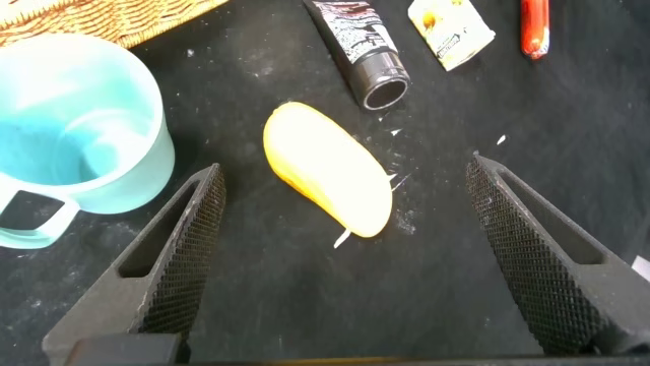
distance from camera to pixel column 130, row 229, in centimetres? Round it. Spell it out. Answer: twenty-three centimetres
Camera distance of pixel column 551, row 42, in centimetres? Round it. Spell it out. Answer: forty-two centimetres
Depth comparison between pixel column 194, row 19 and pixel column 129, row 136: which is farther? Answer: pixel column 194, row 19
